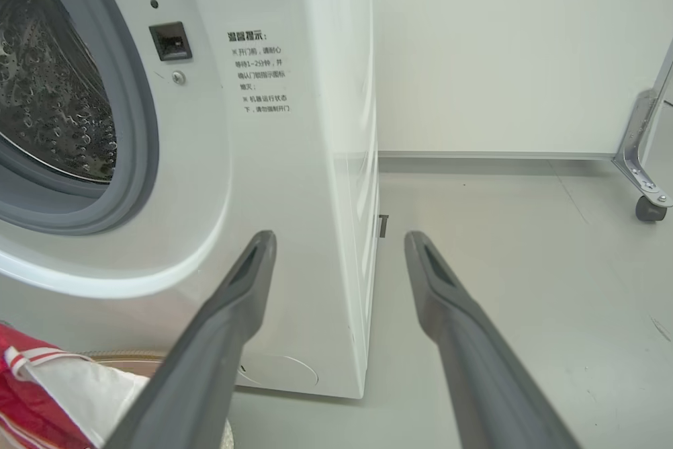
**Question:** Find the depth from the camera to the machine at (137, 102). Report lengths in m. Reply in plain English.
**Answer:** The camera is 0.231 meters from the machine at (137, 102).

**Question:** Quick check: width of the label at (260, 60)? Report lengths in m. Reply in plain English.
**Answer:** My estimate is 0.032 meters.

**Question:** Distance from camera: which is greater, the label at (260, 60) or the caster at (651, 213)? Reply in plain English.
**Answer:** Farther: the caster

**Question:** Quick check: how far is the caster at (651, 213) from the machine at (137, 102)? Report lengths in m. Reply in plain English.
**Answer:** Approximately 0.926 meters.

